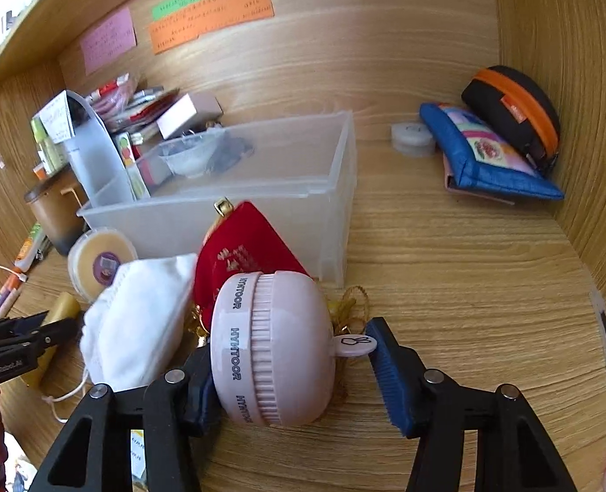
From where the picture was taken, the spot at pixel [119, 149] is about 316 mm away.
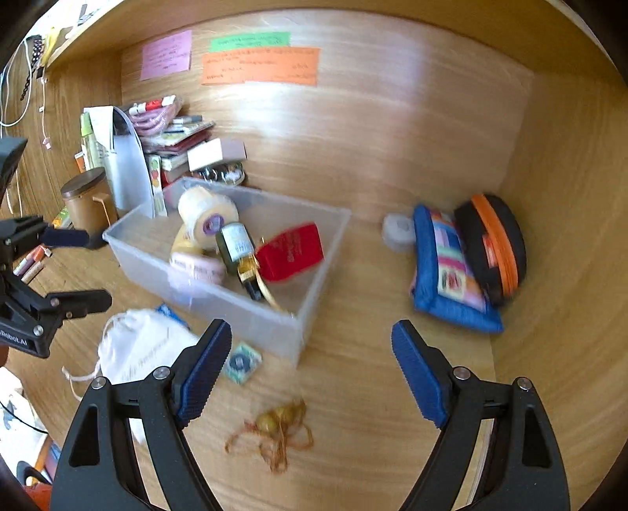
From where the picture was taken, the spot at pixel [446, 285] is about 227 mm away.
